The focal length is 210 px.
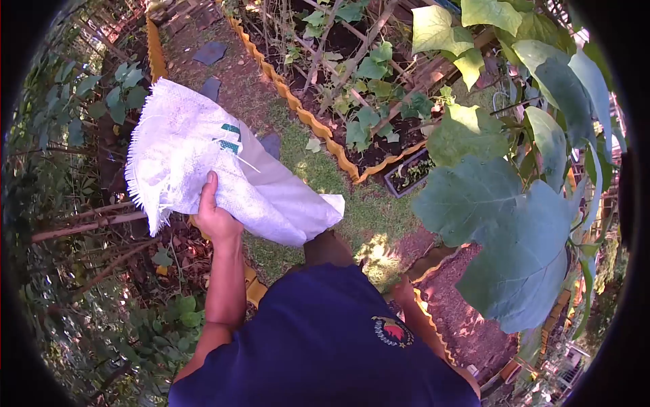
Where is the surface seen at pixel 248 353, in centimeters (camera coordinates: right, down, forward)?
(-9.1, 20.3, 20.7)

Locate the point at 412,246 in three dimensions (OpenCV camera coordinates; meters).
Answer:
(0.738, 0.363, 1.465)

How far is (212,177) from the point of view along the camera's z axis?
27.4 cm

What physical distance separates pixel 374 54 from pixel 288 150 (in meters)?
1.025

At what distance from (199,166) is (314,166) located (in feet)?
4.114

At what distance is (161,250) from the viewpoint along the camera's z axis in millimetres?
1105

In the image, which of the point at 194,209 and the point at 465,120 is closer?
the point at 194,209

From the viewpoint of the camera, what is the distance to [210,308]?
321 millimetres

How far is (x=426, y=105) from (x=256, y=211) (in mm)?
522

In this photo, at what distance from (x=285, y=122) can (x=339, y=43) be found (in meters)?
0.882

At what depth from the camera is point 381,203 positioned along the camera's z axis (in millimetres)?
1477

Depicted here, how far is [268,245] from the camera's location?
1.449 m

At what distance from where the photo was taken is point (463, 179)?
0.263 metres

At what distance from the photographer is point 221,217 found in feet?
0.897

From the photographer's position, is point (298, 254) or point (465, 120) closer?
point (465, 120)

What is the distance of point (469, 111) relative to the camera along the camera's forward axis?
1.133 feet

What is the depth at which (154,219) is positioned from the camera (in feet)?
0.702

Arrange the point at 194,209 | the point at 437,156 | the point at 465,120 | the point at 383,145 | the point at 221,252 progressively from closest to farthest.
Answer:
the point at 194,209 → the point at 221,252 → the point at 465,120 → the point at 437,156 → the point at 383,145

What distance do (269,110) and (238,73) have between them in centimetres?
53.6

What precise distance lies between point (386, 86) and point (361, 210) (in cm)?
93.5

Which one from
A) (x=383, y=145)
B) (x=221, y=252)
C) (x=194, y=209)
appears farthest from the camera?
(x=383, y=145)

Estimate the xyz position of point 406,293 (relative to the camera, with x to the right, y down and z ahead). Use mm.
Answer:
(286, 301, 577)

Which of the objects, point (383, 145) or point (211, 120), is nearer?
point (211, 120)
